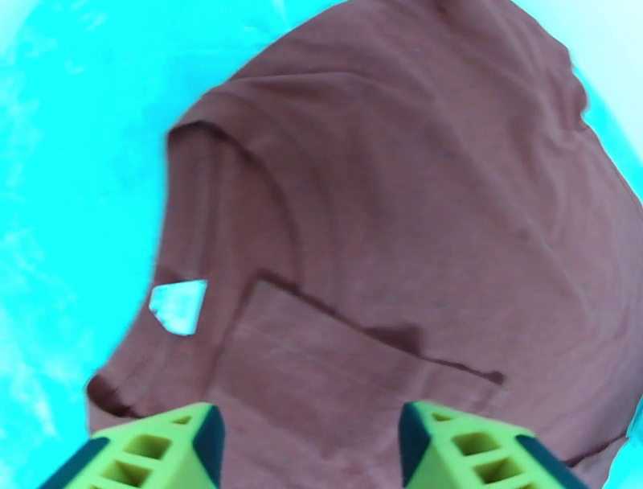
Of pixel x=89, y=242 and pixel x=476, y=363, the camera is farther from pixel x=476, y=363.
The distance from the camera to the T-shirt at x=402, y=178 is 0.175 m.
The small white label at x=179, y=306 is at a depth of 0.156 m.
The range from the camera to pixel x=255, y=17 is 0.158 m.
